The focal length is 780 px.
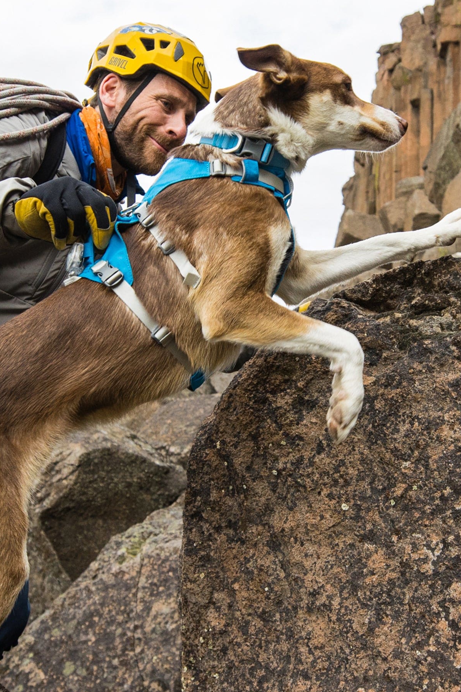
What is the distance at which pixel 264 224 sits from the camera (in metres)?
3.56

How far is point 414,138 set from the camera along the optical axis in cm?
3349

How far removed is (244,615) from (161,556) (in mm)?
1945

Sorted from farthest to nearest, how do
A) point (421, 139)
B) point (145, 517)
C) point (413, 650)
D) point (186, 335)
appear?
point (421, 139), point (145, 517), point (186, 335), point (413, 650)

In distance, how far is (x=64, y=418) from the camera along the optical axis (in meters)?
3.37

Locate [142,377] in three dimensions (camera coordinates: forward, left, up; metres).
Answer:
(3.49, 0.39, -0.14)

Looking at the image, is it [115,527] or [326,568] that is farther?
[115,527]

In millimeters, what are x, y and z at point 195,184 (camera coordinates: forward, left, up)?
(3645, 165, 754)

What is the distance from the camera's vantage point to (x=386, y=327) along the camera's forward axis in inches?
135

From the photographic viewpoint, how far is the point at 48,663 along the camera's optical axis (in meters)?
4.98

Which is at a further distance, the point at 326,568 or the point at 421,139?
the point at 421,139

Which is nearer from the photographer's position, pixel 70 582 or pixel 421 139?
pixel 70 582

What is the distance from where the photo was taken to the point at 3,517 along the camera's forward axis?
3.09 meters

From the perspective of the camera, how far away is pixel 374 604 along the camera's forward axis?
3106mm

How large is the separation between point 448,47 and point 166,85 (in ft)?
93.8

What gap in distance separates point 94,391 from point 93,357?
0.15 m

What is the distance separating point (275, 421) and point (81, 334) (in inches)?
36.3

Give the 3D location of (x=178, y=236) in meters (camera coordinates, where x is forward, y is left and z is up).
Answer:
(3.56, 0.24, 0.50)

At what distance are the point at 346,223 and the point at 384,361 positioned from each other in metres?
24.0

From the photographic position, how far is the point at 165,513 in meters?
5.92

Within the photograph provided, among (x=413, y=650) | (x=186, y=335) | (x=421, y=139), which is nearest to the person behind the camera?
(x=413, y=650)

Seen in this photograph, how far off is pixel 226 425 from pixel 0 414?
1004 millimetres

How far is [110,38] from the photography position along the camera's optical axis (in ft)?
14.9
